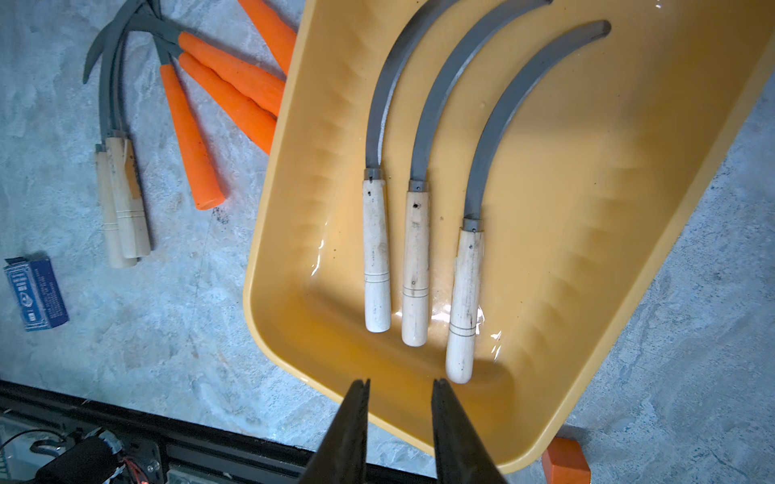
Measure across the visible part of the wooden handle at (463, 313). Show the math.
Physical size ≈ 12.7 cm
Endpoints: (457, 382), (472, 232)
Size in pixels = √((472 - 457)² + (382 - 232)²) = 151 px
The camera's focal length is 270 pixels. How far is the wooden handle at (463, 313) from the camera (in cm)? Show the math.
Distance from the camera = focal length · physical size / size in pixels = 270 · 12.7 / 151 = 22.7 cm
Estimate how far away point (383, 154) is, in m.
0.244
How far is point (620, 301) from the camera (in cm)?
16.0
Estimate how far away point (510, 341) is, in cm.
24.5
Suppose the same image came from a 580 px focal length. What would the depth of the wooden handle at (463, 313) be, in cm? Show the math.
Distance from the camera = focal length · physical size / size in pixels = 580 · 12.7 / 151 = 48.8 cm
